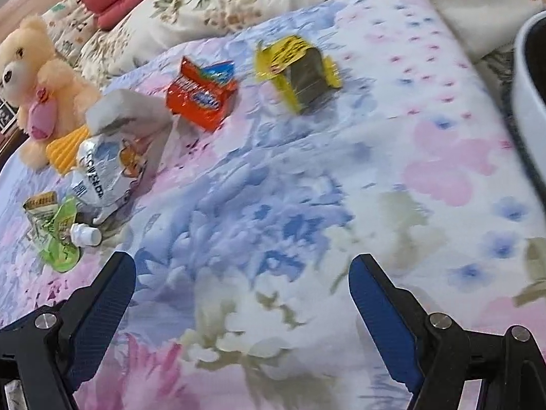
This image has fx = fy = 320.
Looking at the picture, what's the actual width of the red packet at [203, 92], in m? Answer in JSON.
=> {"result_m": 0.056}
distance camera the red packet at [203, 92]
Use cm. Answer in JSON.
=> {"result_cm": 27.3}
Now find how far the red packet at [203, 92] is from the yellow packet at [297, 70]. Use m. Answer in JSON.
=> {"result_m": 0.100}
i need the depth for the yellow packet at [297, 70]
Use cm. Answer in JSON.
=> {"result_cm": 20.2}
